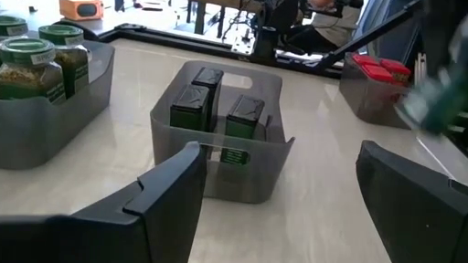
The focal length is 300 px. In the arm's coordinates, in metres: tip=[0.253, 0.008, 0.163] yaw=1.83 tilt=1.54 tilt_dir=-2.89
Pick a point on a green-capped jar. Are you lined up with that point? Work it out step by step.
Green-capped jar: at (64, 35)
Where the gripper would land, going straight down: below the image
Gap right in the image ≈ -0.271 m
Gap up in the image ≈ 0.326 m
Image right, in the arm's axes = (cos(yaw), sin(yaw)) = (cos(1.83), sin(1.83)) = (-0.256, 0.967)
Image up, in the arm's axes = (-sin(yaw), cos(yaw)) = (-0.967, -0.256)
Move = gap right * image right + gap up * image up = -0.271 * (-0.256, 0.967) + 0.326 * (-0.967, -0.256) = (-0.246, -0.346) m
Goal = tip + move = (0.253, 0.008) + (-0.246, -0.346) = (0.007, -0.338) m
Distance to move = sqrt((-0.246)^2 + (-0.346)^2) = 0.425 m
Lined up (within 0.02 m)? 0.425 >= 0.02, so no
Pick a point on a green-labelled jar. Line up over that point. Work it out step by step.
Green-labelled jar: at (1, 26)
Where the gripper would land, going straight down: below the image
Gap right in the image ≈ -0.317 m
Gap up in the image ≈ 0.274 m
Image right, in the arm's axes = (cos(yaw), sin(yaw)) = (cos(1.83), sin(1.83)) = (-0.256, 0.967)
Image up, in the arm's axes = (-sin(yaw), cos(yaw)) = (-0.967, -0.256)
Move = gap right * image right + gap up * image up = -0.317 * (-0.256, 0.967) + 0.274 * (-0.967, -0.256) = (-0.184, -0.377) m
Goal = tip + move = (0.253, 0.008) + (-0.184, -0.377) = (0.069, -0.369) m
Distance to move = sqrt((-0.184)^2 + (-0.377)^2) = 0.420 m
Lined up before the move (within 0.02 m)? 0.420 >= 0.02, so no
